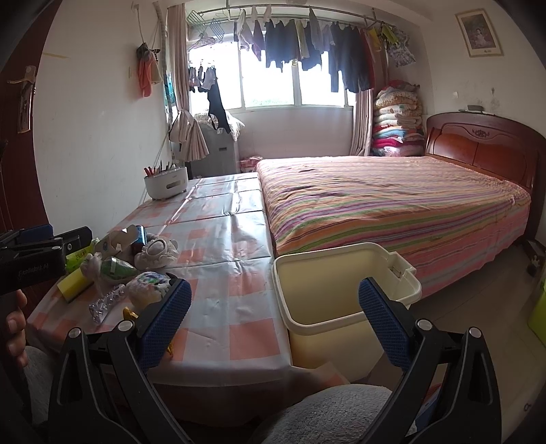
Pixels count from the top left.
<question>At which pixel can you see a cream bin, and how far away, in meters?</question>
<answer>(345, 290), 0.40 m</answer>
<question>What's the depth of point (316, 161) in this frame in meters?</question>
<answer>1.43 m</answer>
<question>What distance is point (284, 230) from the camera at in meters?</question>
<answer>0.53 m</answer>
